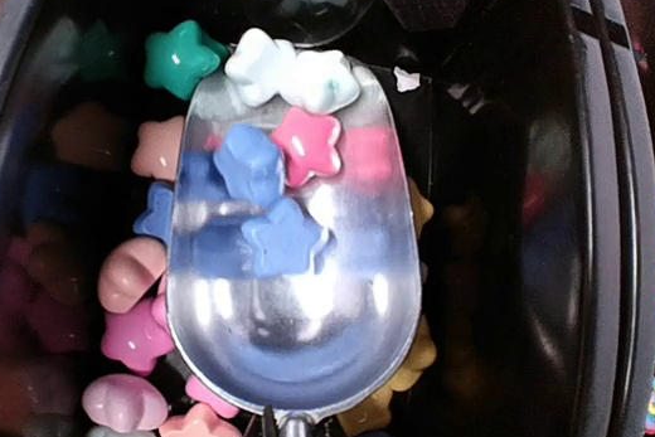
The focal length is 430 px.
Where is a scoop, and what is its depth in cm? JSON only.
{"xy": [305, 343], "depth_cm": 9.1}
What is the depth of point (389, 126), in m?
0.112
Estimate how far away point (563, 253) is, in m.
0.069
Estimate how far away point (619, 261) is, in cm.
6.2
